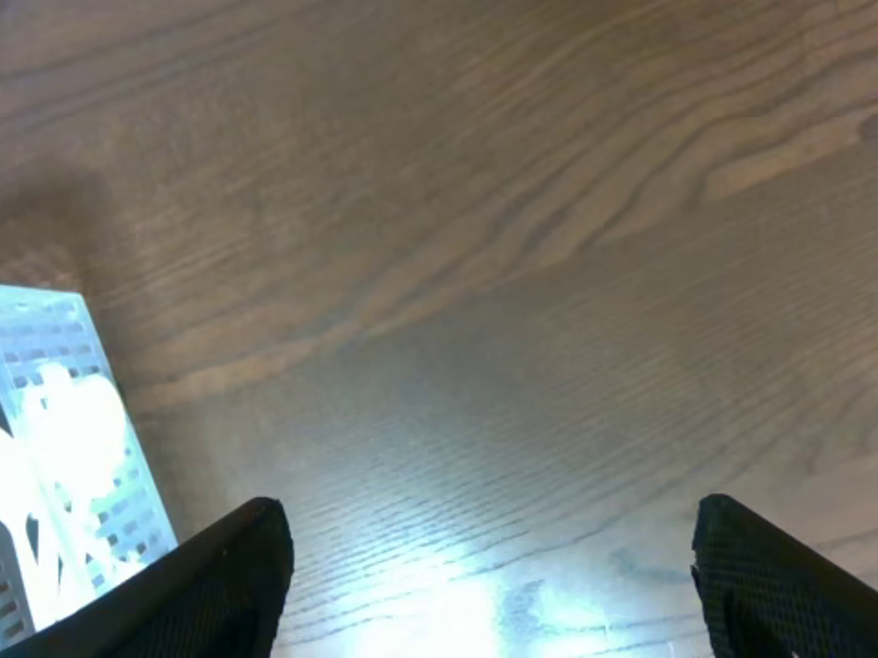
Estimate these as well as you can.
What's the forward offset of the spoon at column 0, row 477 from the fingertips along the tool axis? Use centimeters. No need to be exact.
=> 22 cm.
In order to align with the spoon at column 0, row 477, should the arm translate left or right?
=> Left.
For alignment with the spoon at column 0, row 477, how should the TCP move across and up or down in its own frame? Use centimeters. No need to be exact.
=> Left 30 cm / down 16 cm.
